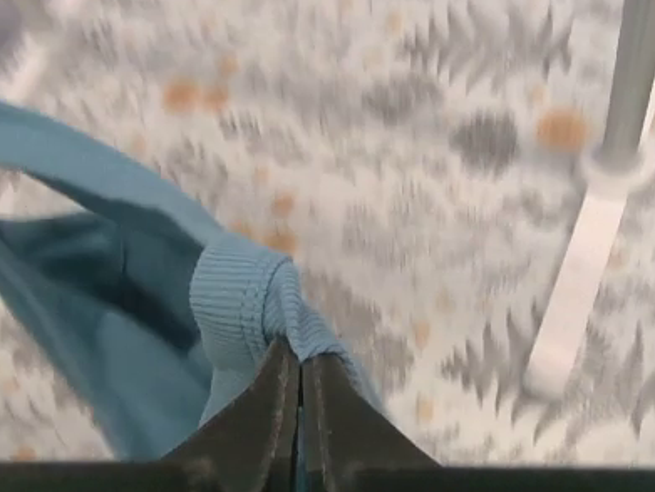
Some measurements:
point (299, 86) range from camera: 0.628 metres.
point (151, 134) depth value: 0.645 metres.
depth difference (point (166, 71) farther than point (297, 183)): 0.090 metres.
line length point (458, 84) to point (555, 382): 0.277 metres.
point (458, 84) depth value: 0.589 metres.
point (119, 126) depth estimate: 0.658 metres.
